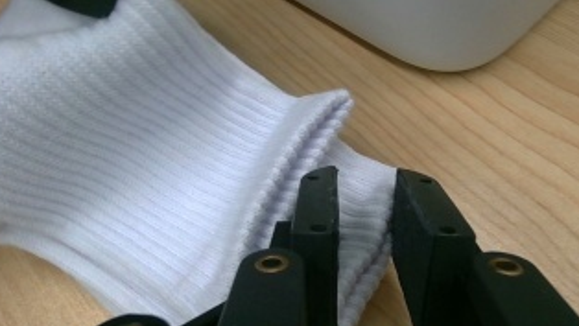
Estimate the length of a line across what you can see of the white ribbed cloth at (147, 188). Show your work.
Actual span ≈ 7.8 cm
Edge pixels: (98, 298), (215, 41)
Apparent span = √((215 − 98)² + (298 − 41)²) = 282 px
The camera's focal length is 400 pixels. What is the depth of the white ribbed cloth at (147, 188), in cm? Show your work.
Distance = focal length × actual span / apparent span = 400 × 7.8 / 282 = 11.1 cm
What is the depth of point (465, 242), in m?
0.07
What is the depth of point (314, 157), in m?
0.12
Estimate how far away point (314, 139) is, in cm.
11.9
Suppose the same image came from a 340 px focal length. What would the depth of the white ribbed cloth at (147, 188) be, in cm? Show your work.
Distance = focal length × actual span / apparent span = 340 × 7.8 / 282 = 9.4 cm
